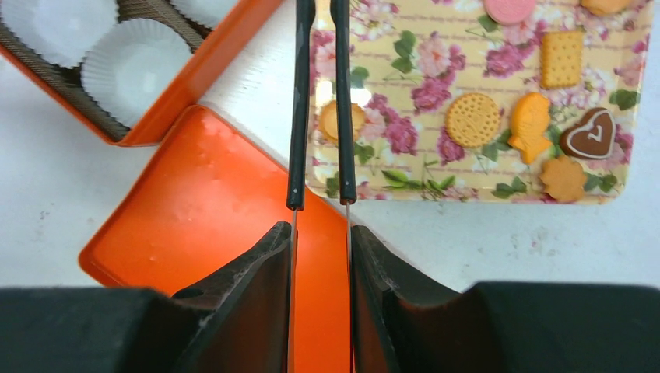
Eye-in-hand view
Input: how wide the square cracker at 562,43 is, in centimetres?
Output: The square cracker at 562,43 has a width of 3.4 cm.
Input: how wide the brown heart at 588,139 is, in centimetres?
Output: The brown heart at 588,139 has a width of 4.7 cm.
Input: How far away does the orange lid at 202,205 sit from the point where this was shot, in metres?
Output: The estimated depth of the orange lid at 202,205 from the camera is 0.328 m.
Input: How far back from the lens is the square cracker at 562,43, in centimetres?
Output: The square cracker at 562,43 has a depth from the camera of 29.1 cm.
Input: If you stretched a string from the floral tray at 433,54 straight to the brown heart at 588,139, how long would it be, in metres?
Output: distance from the floral tray at 433,54 to the brown heart at 588,139 is roughly 0.161 m
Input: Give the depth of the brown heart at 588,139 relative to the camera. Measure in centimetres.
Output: The brown heart at 588,139 is at a depth of 30.4 cm.
